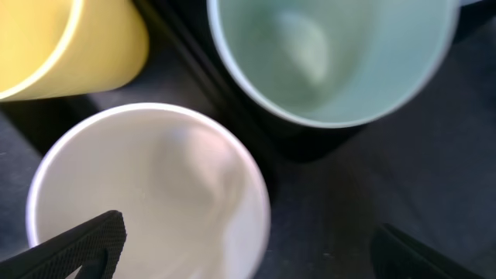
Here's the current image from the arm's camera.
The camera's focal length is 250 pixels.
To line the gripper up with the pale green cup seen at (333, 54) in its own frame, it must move 2.0 in up.
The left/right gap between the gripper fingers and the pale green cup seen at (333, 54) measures 2.0 in right.
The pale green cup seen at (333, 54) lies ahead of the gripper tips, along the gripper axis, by 3.7 in.
